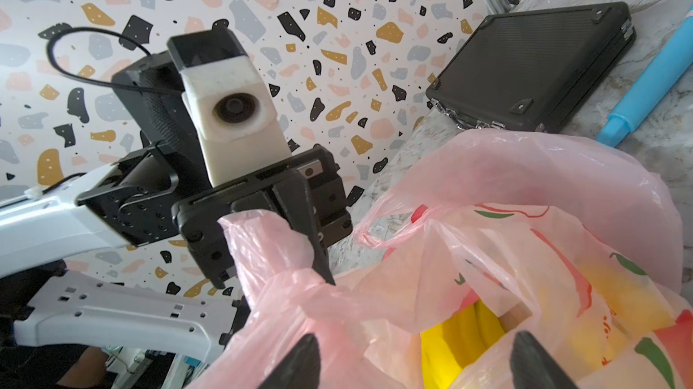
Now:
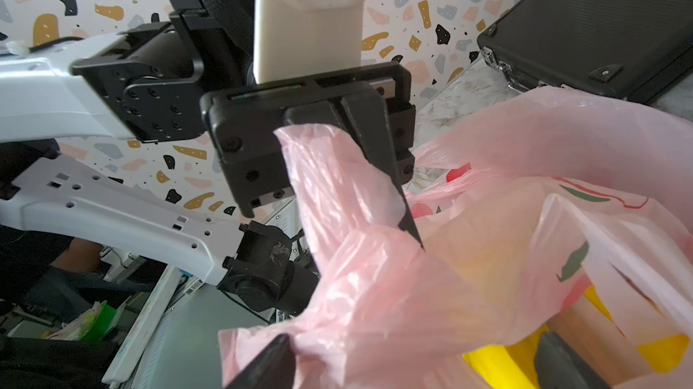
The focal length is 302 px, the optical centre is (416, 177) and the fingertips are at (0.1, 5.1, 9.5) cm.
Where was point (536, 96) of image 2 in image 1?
[459, 139]
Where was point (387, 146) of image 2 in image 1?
[306, 214]
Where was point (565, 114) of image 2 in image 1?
[485, 150]
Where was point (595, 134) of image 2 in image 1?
[513, 160]
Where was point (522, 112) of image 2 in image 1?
[452, 155]
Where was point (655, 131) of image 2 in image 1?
[553, 151]
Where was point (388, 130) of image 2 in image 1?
[308, 201]
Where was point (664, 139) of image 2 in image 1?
[562, 156]
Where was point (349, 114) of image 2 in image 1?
[278, 196]
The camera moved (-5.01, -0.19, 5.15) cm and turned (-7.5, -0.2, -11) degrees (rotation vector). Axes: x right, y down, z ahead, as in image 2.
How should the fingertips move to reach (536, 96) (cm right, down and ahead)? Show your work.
Match in image 1: (459, 139)
Lens distortion: small
Corrected for the turn = (459, 139) rotated by (7.5, 0.2, 11) degrees = (472, 107)
Shift in x = 472 − 536 = -64 px
Pixels from centre = 472 − 416 = 56 px
Depth = (focal length × move right − pixels from centre × move ahead) ÷ shift = (302 × (-5.01) − 56 × 5.15) ÷ (-64) = (-1513.02 − 288.4) ÷ (-64) = -1801.42 ÷ (-64) = 28.1 cm
Right of the camera ≈ 11.1 cm
Down from the camera ≈ -7.0 cm
From the fingertips = (right, down, depth) − fingertips = (11.1, -7.0, 28.1) − (0.1, 5.1, 9.5) = (11.0, -12.1, 18.6) cm
Is that point where the fingertips would close? no
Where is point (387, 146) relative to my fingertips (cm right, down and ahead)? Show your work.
Match in image 1: (306, 214)
Lens distortion: small
Corrected for the turn = (306, 214) rotated by (7.5, 0.2, 11) degrees = (306, 153)
Shift in x = 306 − 387 = -81 px
Pixels from centre = 306 − 416 = -110 px
Depth = (focal length × move right − pixels from centre × move ahead) ÷ shift = (302 × (-5.01) − (-110) × 5.15) ÷ (-81) = (-1513.02 − (-566.5)) ÷ (-81) = -946.52 ÷ (-81) = 11.7 cm
Right of the camera = (x − centre x) × depth ÷ focal length = (387 − 416) × 11.7 ÷ 302 = -1.1 cm
Down from the camera = (y − centre y) × depth ÷ focal length = (146 − 177) × 11.7 ÷ 302 = -1.2 cm
From the fingertips = (right, down, depth) − fingertips = (-1.1, -1.2, 11.7) − (0.1, 5.1, 9.5) = (-1.2, -6.3, 2.2) cm
Is that point where the fingertips would close? no
